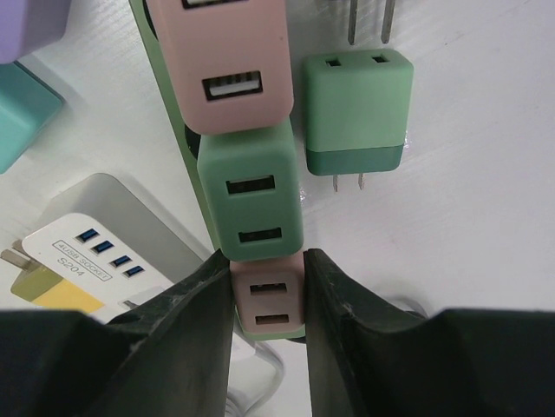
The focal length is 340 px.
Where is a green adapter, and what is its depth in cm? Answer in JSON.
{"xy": [252, 186], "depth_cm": 8.7}
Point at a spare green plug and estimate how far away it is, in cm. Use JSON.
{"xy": [355, 108], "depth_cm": 12.0}
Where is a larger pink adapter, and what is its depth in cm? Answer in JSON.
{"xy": [235, 61], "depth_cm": 6.9}
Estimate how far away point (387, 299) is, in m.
0.248
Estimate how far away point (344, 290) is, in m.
0.087
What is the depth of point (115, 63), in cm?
13.4
